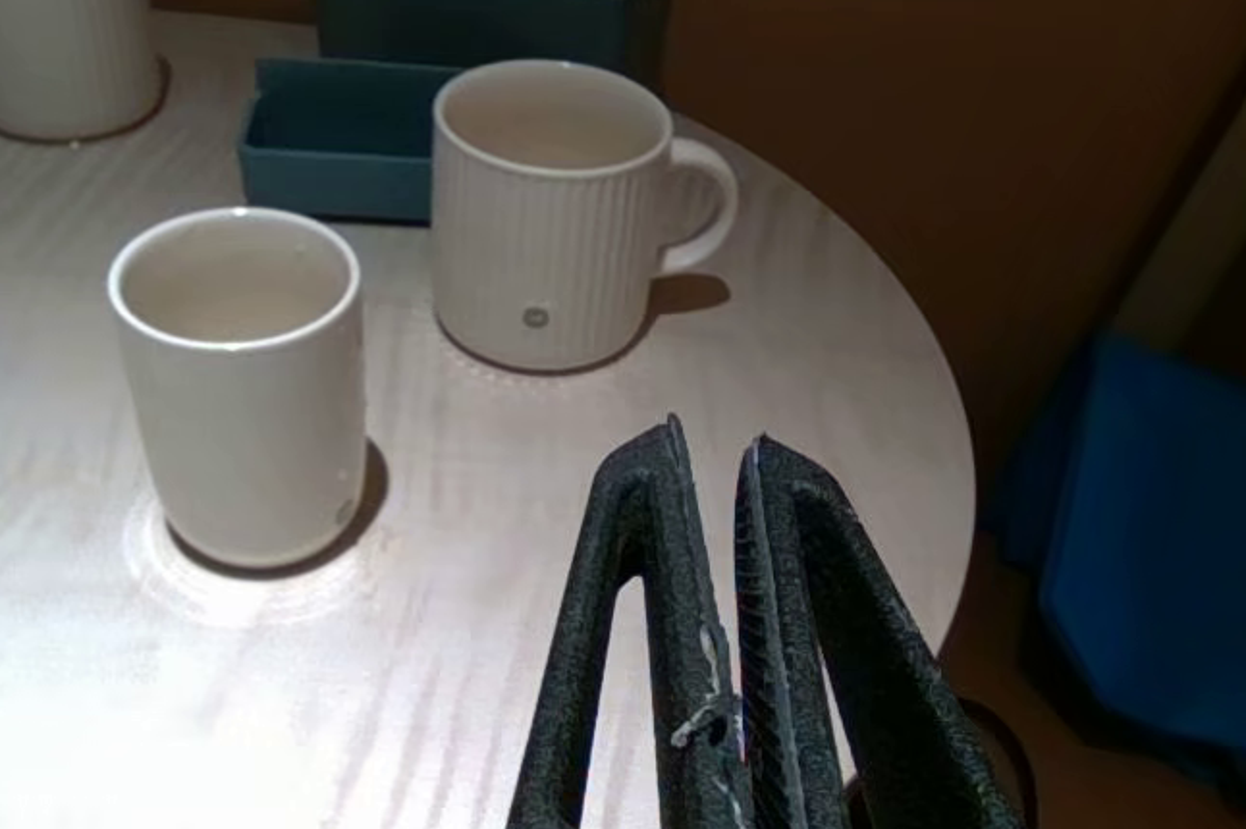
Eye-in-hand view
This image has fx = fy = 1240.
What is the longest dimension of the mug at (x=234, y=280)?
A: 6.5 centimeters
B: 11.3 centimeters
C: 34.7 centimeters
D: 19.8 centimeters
B: 11.3 centimeters
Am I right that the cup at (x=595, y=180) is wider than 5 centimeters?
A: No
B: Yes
B: Yes
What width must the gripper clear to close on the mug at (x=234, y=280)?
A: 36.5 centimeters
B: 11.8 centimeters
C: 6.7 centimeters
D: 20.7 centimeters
C: 6.7 centimeters
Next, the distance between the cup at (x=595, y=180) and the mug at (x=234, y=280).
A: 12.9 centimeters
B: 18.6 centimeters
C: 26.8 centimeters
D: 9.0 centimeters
A: 12.9 centimeters
